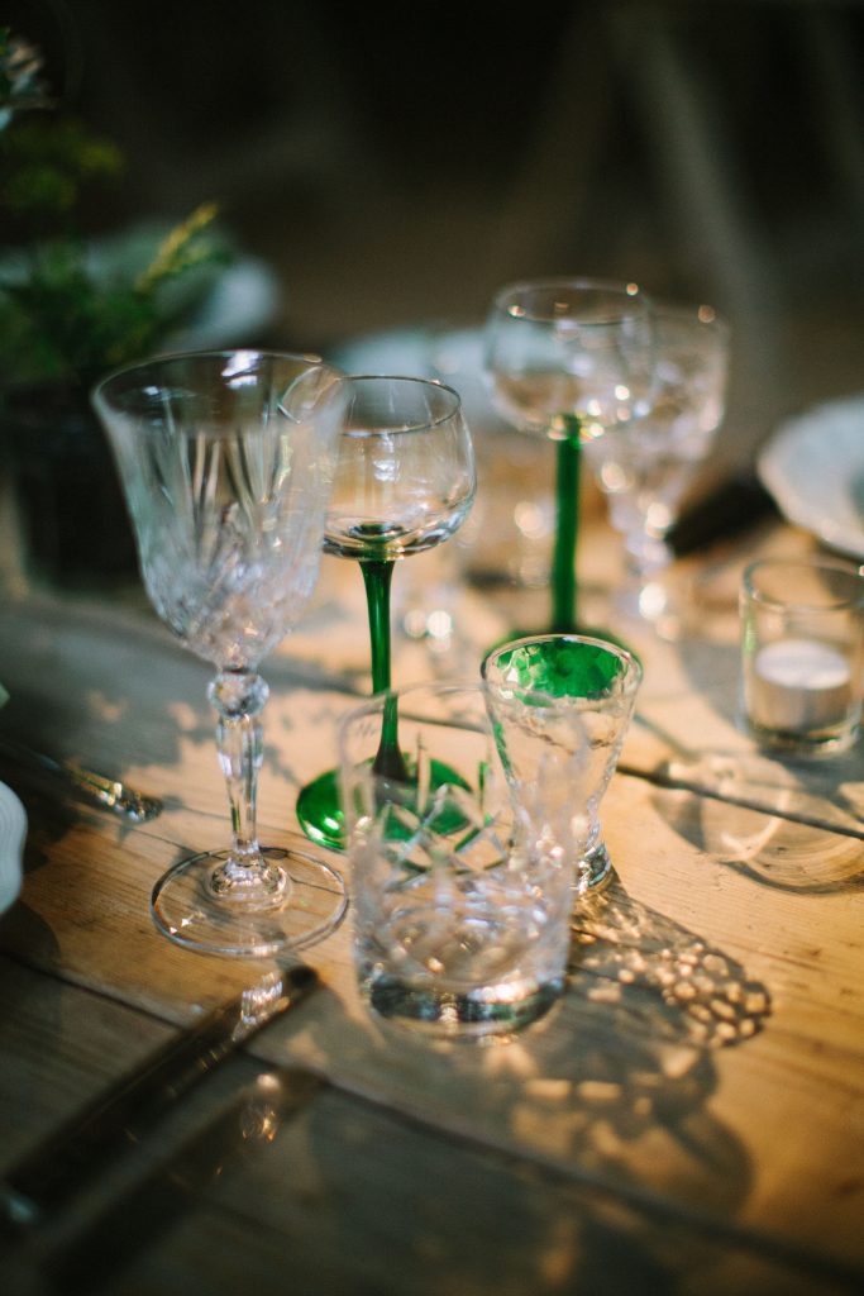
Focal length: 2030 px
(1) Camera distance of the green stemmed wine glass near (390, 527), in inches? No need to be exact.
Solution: 28 inches
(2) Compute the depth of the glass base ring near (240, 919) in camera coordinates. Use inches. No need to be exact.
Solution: 26 inches
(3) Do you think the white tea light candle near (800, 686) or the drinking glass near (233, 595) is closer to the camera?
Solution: the drinking glass
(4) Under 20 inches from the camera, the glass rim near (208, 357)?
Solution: no
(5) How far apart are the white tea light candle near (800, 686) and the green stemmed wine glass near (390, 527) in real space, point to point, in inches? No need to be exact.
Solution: 7 inches
